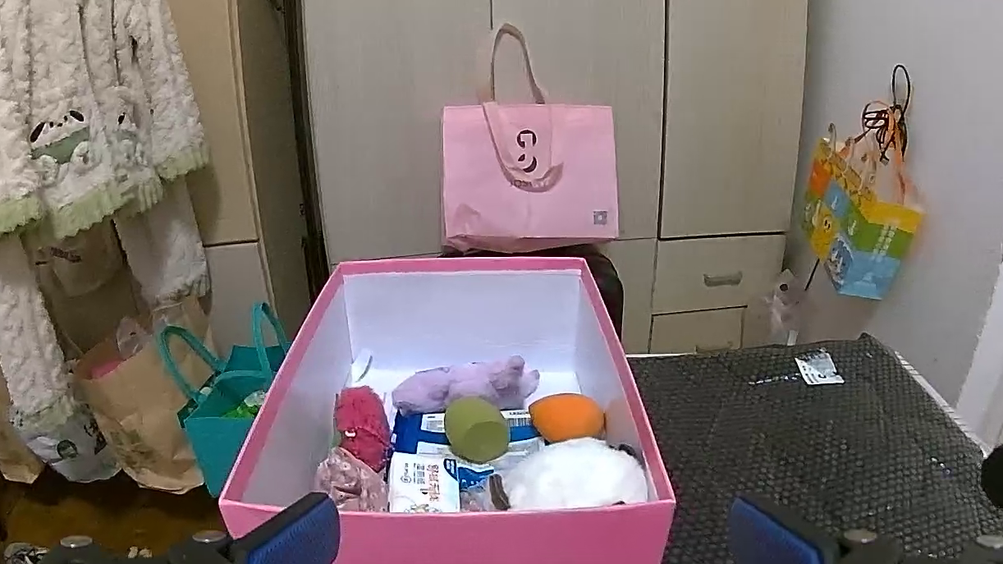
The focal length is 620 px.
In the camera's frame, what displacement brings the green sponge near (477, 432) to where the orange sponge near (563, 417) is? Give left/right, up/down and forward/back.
Right 2.3 inches; up 0.4 inches; forward 0.2 inches
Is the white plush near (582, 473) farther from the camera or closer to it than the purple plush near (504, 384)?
Closer
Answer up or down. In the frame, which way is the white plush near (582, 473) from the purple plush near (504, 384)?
Down
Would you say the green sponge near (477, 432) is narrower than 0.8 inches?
Nope
